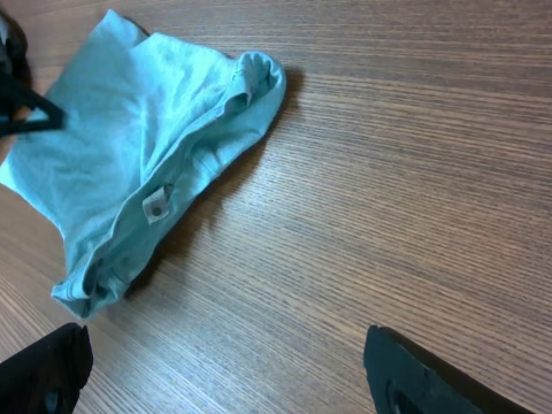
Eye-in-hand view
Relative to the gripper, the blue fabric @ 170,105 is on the left.
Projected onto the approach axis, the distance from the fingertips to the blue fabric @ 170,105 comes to 23.1 centimeters.
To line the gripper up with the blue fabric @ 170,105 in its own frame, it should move 4.7 centimeters left and 2.1 centimeters up.
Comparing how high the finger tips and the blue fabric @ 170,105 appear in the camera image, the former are lower.
